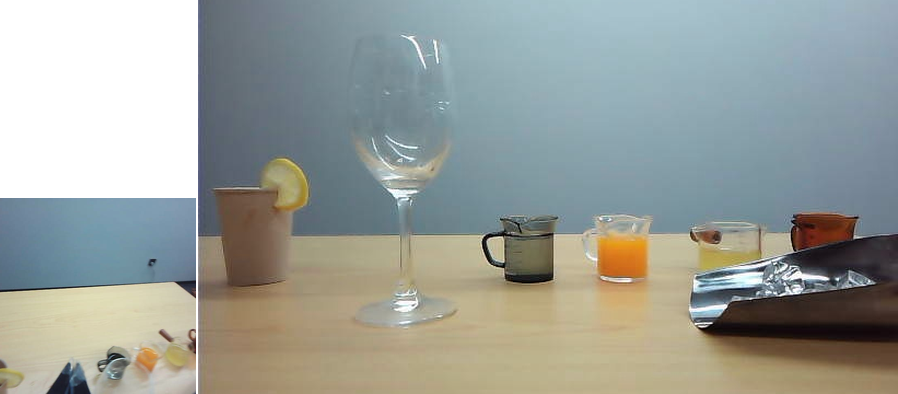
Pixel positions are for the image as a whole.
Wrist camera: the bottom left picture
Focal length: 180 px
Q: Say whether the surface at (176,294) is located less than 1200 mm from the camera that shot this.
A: yep
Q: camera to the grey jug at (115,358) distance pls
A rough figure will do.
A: 454 mm
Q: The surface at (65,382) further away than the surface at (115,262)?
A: nope
